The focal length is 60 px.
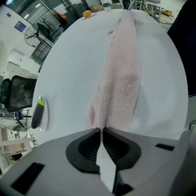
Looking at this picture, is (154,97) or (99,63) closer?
(154,97)

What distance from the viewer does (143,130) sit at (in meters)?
0.094

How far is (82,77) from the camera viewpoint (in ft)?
0.527

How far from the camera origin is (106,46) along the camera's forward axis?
0.502 feet

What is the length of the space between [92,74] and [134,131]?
166 millimetres

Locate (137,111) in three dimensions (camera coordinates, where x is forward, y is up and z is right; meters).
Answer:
(0.105, -0.028, 0.079)

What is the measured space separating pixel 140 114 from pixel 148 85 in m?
0.065

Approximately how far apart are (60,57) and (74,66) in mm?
139

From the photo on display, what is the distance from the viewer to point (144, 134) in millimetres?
92

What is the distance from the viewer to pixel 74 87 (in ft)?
0.542

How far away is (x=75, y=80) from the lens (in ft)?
0.548

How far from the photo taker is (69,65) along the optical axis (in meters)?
0.189

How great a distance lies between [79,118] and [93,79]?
4.08 inches

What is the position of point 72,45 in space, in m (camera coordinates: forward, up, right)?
(0.215, 0.240, -0.118)

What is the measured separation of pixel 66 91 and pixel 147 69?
0.733ft

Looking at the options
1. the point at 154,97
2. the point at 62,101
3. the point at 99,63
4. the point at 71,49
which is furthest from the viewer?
the point at 71,49

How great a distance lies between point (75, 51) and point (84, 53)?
6.1 cm

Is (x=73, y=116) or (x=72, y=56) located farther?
(x=72, y=56)

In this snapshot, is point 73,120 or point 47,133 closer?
point 73,120

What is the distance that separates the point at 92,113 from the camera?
0.139 m

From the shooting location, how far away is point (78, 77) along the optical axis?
0.542 feet

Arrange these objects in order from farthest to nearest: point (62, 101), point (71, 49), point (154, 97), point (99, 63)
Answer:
point (71, 49) > point (62, 101) > point (99, 63) > point (154, 97)

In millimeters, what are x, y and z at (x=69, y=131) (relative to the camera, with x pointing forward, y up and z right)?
(150, -96, -82)
